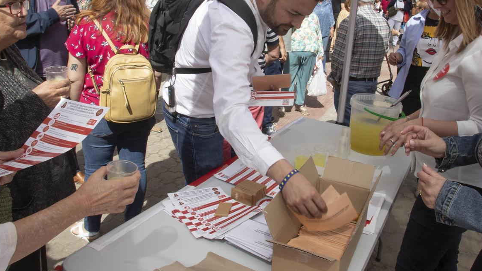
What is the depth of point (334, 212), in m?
1.372
